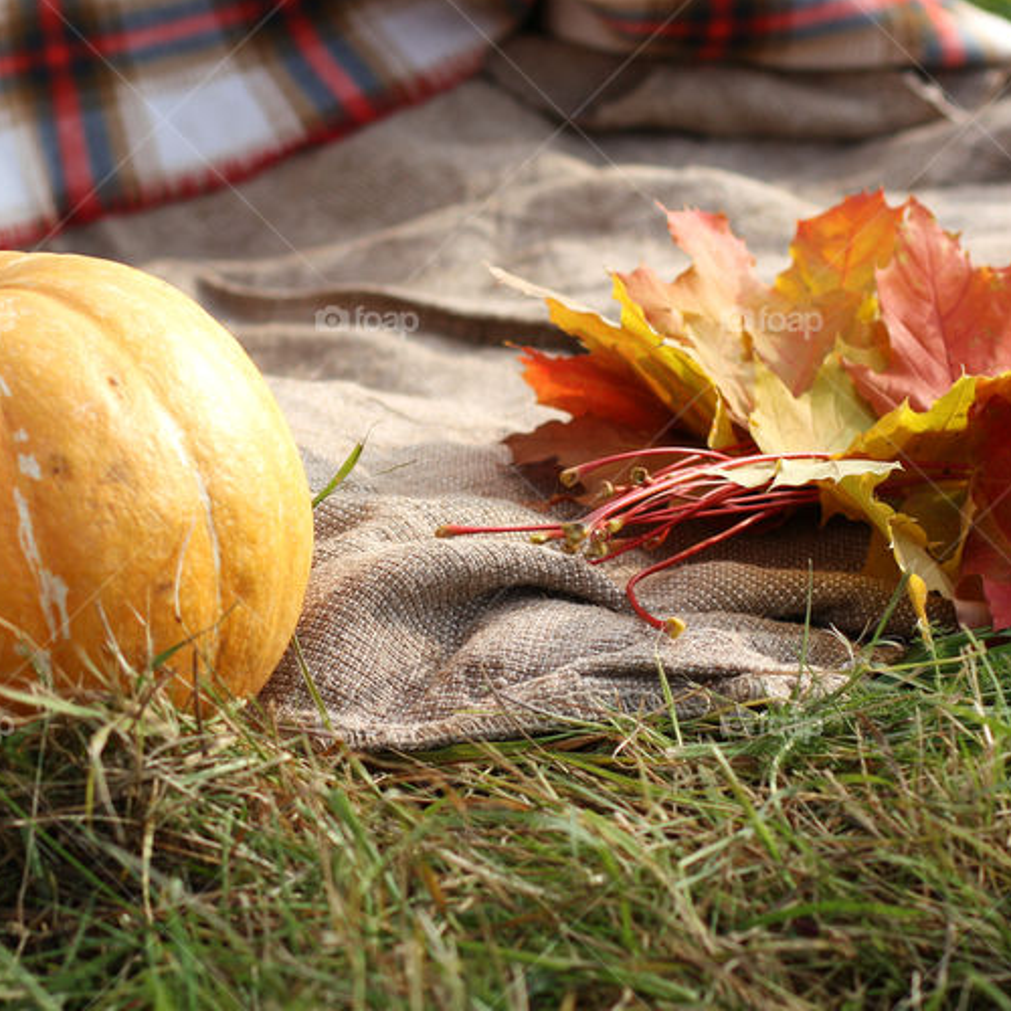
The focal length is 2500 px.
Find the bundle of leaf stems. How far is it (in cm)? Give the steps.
Position in the image: (664, 510)
Endpoints: (441, 534), (813, 486)
Span in pixels = sqrt((813 - 441)^2 + (534 - 486)^2) = 375 px
Physical span ≈ 13.9 cm
Distance = focal length * physical span / span in pixels = 2500 * 13.9 / 375 = 92.7 cm
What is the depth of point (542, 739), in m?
0.846
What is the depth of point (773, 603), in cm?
91.3
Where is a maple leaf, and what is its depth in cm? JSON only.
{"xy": [973, 310], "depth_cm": 92.1}
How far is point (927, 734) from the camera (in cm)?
81.5
